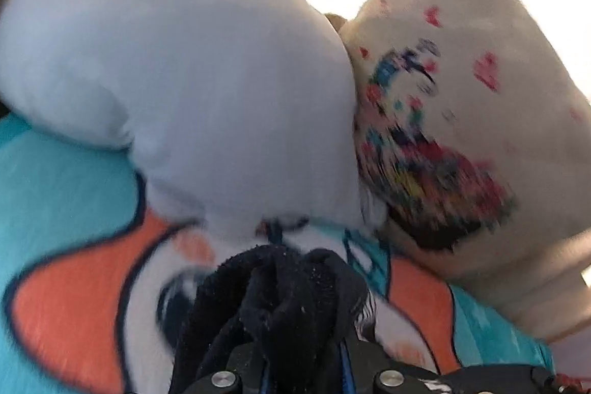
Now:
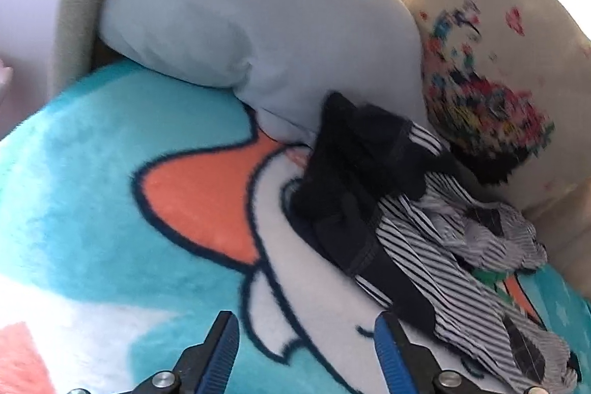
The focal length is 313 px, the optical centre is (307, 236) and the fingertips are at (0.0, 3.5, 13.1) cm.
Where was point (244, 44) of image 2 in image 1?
[121, 109]
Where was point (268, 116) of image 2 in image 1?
[156, 189]
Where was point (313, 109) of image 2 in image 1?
[205, 181]
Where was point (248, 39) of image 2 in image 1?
[123, 105]
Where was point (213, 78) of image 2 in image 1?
[99, 142]
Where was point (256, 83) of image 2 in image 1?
[140, 153]
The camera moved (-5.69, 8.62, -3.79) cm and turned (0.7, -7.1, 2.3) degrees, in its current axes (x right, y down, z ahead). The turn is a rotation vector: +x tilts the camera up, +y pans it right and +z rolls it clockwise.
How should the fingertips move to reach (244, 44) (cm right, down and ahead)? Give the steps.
Same point in image 1: (121, 109)
Lens distortion: too large to triangulate
Estimated depth ~ 23.3 cm
Right of the camera ~ -5.6 cm
Down from the camera ~ -16.9 cm
Offset = (right, down, depth) - fingertips = (-5.6, -16.9, 23.3) - (0.0, 3.5, 13.1) = (-5.6, -20.4, 10.2) cm
Would closing now pinch that exact spot? no
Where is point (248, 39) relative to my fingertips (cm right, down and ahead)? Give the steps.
Same point in image 1: (123, 105)
Lens distortion: too large to triangulate
Estimated depth ~ 22.8 cm
Right of the camera ~ -5.1 cm
Down from the camera ~ -17.0 cm
Offset = (right, down, depth) - fingertips = (-5.1, -17.0, 22.8) - (0.0, 3.5, 13.1) = (-5.1, -20.5, 9.7) cm
Would closing now pinch that exact spot? no
